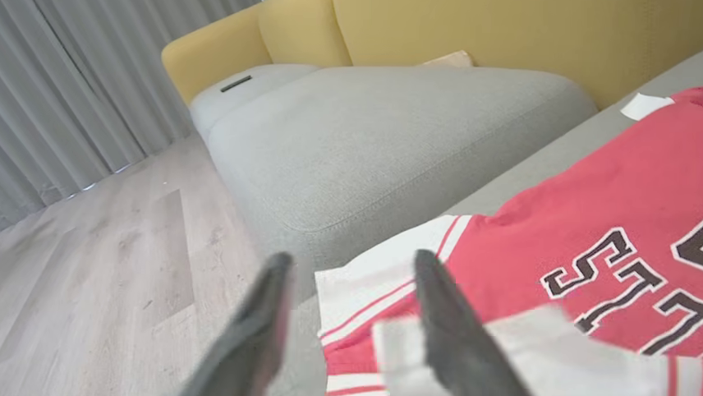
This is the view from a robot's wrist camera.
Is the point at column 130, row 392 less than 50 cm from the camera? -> Nope
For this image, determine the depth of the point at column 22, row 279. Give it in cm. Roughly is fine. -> 187 cm
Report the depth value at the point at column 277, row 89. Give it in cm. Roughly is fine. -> 138 cm
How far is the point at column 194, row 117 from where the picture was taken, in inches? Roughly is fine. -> 86 in
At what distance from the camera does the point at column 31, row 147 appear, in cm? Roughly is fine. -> 304 cm
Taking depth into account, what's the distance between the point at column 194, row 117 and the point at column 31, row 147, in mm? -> 1828 mm
